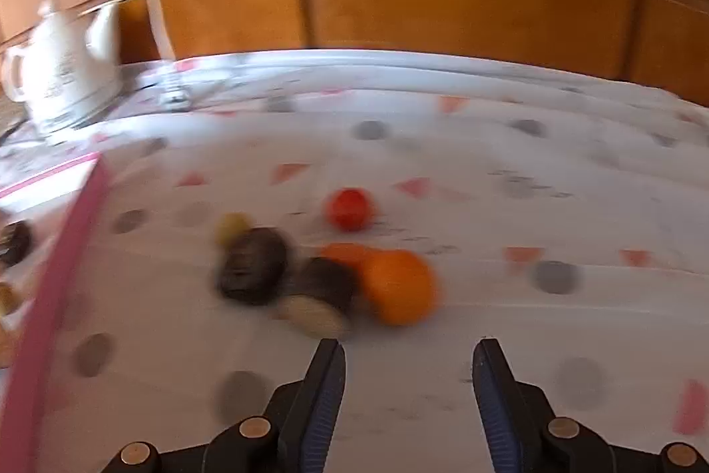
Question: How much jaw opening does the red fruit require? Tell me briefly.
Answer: About 3.3cm across.

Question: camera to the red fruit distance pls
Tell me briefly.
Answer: Approximately 25.4cm.

